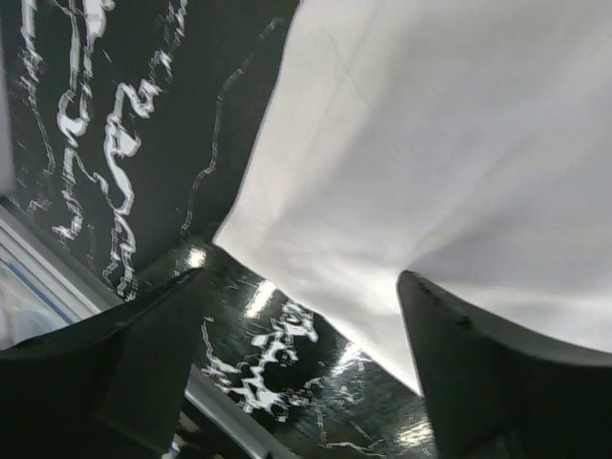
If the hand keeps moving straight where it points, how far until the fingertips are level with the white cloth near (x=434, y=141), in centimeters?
2.5 cm
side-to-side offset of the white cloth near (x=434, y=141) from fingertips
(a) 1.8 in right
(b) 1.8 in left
(a) 1.8 in right
